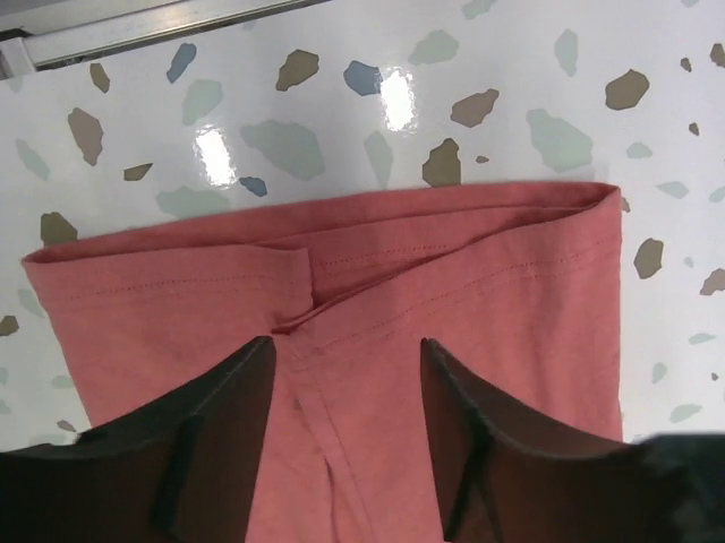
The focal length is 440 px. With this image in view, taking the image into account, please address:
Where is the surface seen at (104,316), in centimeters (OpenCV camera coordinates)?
(-10.9, 1.7, 18.0)

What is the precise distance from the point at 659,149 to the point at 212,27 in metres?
0.19

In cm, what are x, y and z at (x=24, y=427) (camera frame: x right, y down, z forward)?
(-16.1, 7.1, 20.3)

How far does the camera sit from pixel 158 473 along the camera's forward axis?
6.6 centimetres

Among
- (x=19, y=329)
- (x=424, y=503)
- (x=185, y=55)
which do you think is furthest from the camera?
(x=424, y=503)

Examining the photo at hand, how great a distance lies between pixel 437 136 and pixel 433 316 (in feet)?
0.26

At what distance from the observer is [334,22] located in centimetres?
16.6

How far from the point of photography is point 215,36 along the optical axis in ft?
0.54

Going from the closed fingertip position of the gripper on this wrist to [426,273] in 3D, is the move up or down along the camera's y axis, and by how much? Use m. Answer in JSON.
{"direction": "up", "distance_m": 0.025}

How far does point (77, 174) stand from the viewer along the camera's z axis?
174 mm

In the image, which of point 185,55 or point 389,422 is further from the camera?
point 389,422

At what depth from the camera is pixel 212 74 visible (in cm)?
16.7

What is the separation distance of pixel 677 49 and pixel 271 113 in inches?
6.55

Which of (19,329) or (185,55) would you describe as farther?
(19,329)

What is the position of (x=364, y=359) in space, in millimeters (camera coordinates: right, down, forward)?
(-3, 39, 205)

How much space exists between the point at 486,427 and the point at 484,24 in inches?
6.17

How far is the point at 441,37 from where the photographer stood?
0.557 feet

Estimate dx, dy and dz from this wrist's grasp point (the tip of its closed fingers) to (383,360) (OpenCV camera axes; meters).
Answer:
(0.015, 0.015, 0.058)

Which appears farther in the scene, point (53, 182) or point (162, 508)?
point (53, 182)

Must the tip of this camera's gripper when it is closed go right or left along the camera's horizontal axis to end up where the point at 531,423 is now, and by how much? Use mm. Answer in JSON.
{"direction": "right", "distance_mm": 37}

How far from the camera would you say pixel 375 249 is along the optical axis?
0.623 ft

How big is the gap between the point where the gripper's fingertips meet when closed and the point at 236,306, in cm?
6.5

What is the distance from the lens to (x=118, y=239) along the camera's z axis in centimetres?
18.0

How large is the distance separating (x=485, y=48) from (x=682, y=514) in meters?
0.18

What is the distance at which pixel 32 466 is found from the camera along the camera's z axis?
0.04 m

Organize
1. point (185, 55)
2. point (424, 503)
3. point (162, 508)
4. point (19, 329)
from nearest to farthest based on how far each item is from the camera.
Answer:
point (162, 508) → point (185, 55) → point (19, 329) → point (424, 503)

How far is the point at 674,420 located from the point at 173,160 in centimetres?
27.3
